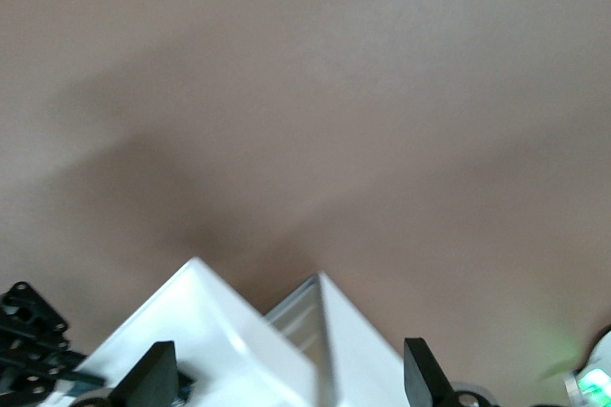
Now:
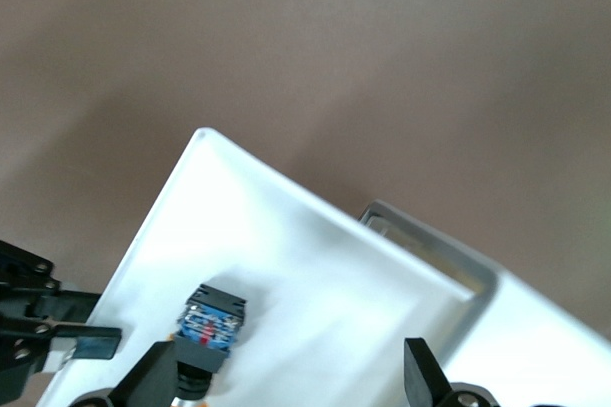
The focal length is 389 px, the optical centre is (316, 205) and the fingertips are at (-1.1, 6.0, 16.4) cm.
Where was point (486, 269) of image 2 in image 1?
[336, 394]
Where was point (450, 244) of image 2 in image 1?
[337, 353]
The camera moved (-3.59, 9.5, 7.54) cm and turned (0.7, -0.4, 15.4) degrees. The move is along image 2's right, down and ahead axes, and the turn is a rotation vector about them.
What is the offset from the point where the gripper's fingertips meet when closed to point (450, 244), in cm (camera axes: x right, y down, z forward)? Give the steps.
Match in image 1: (337, 353)
Lens distortion: small
Without the rotation = (337, 353) rotated by (-0.7, 0.4, -15.4) degrees = (379, 347)
Shift in y = 347 - 244 = 103 px
Pixels from centre = 347 - 205 = 142 px
Depth = (focal length * move down - pixels from centre * move ahead) / shift = (389 * 9.5 - 142 * 7.54) / 103 = (3695.5 - 1070.68) / 103 = 2624.82 / 103 = 25.5 cm
Right of the camera = (x - centre x) * depth / focal length = (450 - 316) * 25.5 / 389 = 8.8 cm
Down from the camera = (y - centre y) * depth / focal length = (244 - 205) * 25.5 / 389 = 2.6 cm
Offset = (right, down, depth) - fingertips = (8.8, 2.6, 25.5) - (-1.1, 6.0, 16.4) = (9.9, -3.4, 9.1) cm
If I closed now, would that point be between the fingertips? no
